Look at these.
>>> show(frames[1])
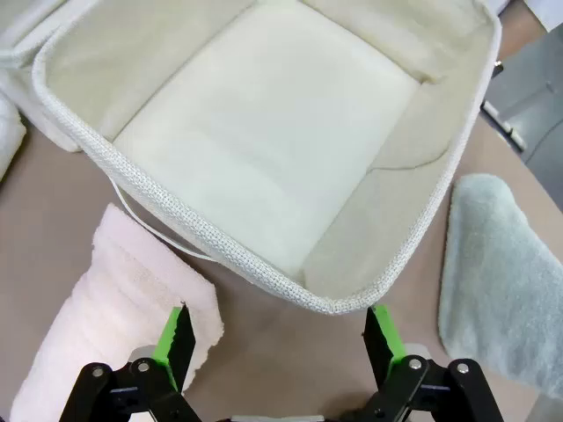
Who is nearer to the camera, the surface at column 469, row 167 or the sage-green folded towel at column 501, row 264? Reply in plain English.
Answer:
Of the surface at column 469, row 167 and the sage-green folded towel at column 501, row 264, the camera is closer to the sage-green folded towel at column 501, row 264.
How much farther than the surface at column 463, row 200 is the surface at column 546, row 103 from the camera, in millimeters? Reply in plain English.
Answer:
The offset in depth of the surface at column 546, row 103 relative to the surface at column 463, row 200 is 893 millimeters.
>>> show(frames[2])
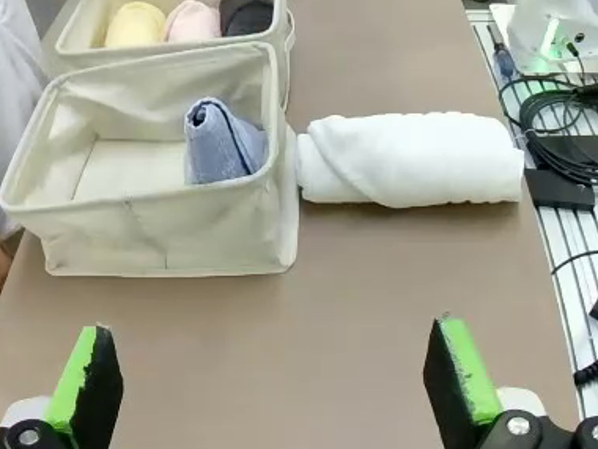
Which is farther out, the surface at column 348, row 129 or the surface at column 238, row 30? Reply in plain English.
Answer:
Between the surface at column 348, row 129 and the surface at column 238, row 30, the object deeper in the scene is the surface at column 238, row 30.
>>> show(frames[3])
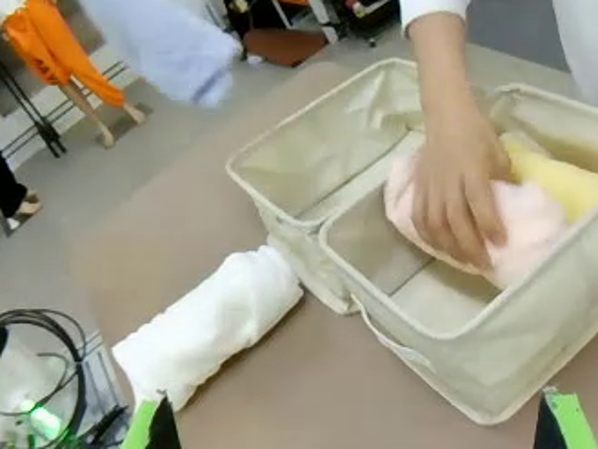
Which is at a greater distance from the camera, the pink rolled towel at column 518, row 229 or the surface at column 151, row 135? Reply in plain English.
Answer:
Of the pink rolled towel at column 518, row 229 and the surface at column 151, row 135, the more remote from the camera is the surface at column 151, row 135.
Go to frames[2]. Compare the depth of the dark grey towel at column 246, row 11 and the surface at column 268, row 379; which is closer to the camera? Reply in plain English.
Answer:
The nearer to the camera, of the dark grey towel at column 246, row 11 and the surface at column 268, row 379, is the surface at column 268, row 379.
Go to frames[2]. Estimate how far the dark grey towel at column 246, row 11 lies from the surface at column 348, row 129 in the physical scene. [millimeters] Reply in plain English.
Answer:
The straight-line distance between the surface at column 348, row 129 and the dark grey towel at column 246, row 11 is 270 millimeters.
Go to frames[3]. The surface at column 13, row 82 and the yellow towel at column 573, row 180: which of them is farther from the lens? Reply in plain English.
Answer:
In terms of distance to the camera, between the surface at column 13, row 82 and the yellow towel at column 573, row 180 the larger belongs to the surface at column 13, row 82.
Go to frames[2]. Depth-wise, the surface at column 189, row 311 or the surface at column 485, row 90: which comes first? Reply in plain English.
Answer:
Looking at the surface at column 189, row 311 and the surface at column 485, row 90, the camera sits closer to the surface at column 189, row 311.
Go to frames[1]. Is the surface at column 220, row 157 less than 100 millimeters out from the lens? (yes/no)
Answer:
No
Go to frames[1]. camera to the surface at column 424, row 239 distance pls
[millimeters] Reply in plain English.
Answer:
From where the picture was taken, the surface at column 424, row 239 is about 279 millimeters away.
